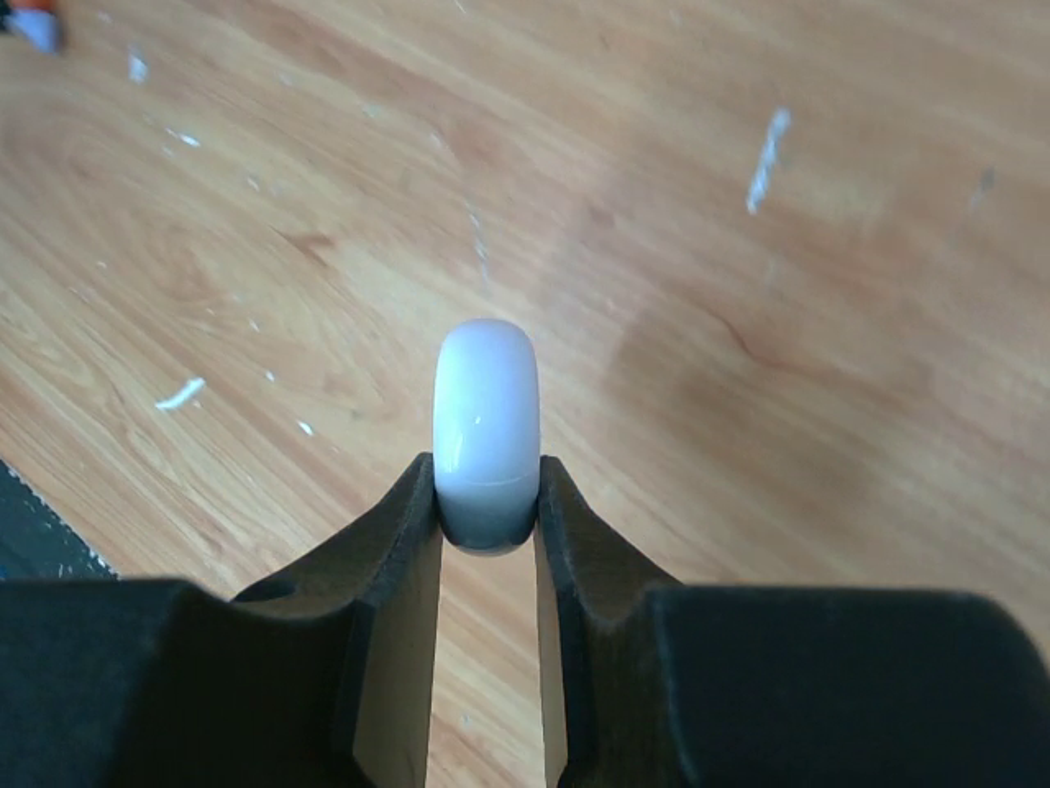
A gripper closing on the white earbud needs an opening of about 0.020 m.
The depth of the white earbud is 0.121 m.
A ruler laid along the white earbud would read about 0.045 m.
